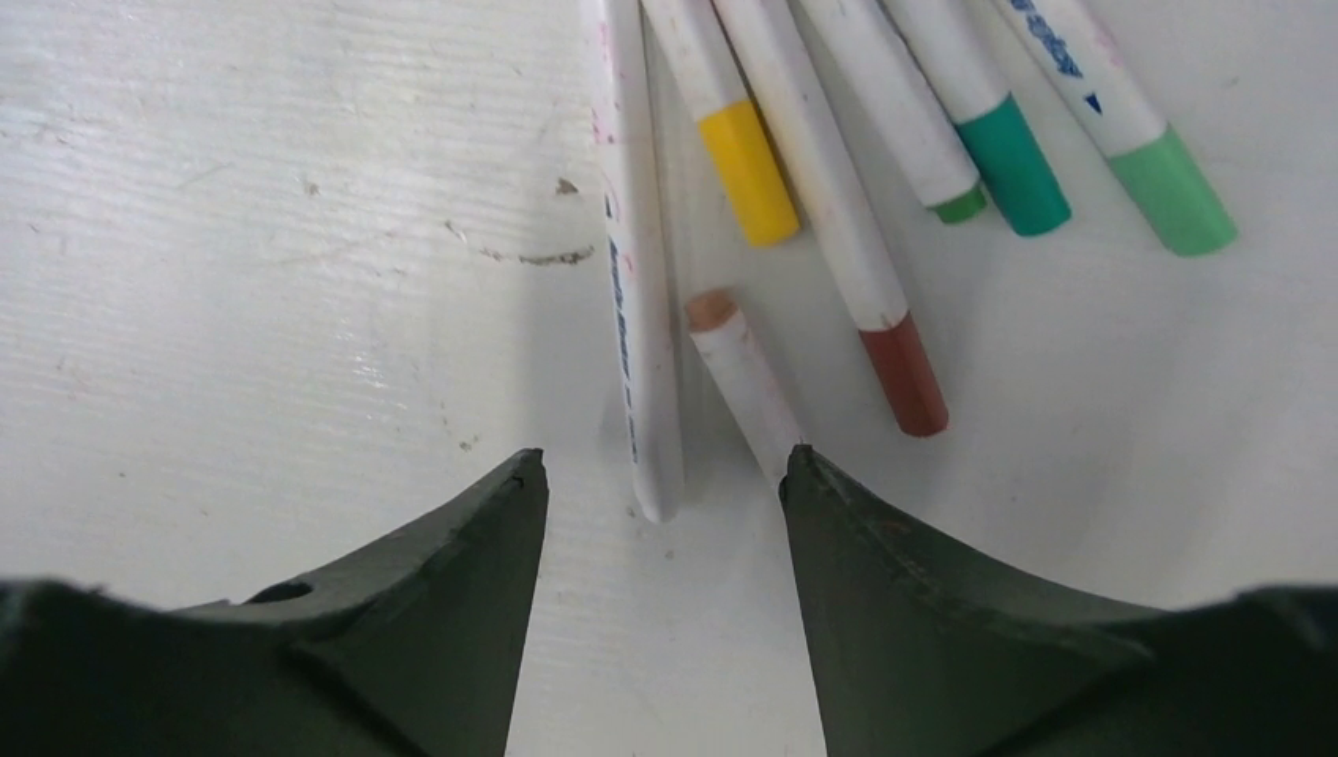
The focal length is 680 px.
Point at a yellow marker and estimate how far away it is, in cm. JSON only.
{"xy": [778, 221], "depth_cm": 15.0}
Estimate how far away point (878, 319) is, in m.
0.15
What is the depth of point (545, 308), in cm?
16.7
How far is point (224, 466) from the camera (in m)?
0.19
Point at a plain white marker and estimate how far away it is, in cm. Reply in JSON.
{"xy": [620, 106], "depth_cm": 14.3}
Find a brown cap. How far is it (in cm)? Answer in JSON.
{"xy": [893, 347], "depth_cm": 15.7}
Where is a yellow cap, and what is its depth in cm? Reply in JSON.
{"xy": [731, 126], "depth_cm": 14.2}
